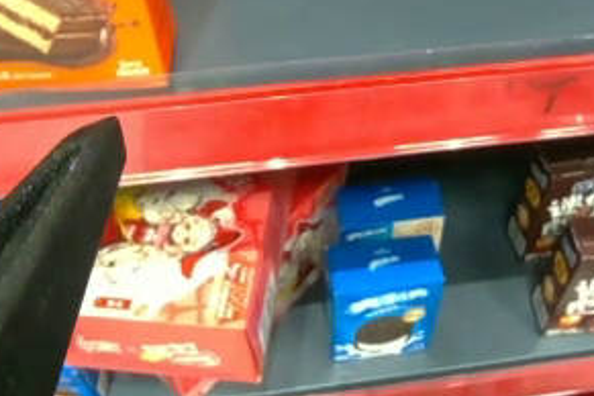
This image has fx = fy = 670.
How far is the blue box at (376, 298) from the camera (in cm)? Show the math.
Actual size ~ 9.5 cm
Edge pixels: (332, 302), (439, 294)
Size in the image = sqrt((439 - 332)**2 + (302 - 294)**2) = 107 px
Depth = focal length * actual size / size in the image = 670 * 9.5 / 107 = 59.5 cm
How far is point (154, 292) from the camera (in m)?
0.45
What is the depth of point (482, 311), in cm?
69.9
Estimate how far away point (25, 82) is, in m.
0.30
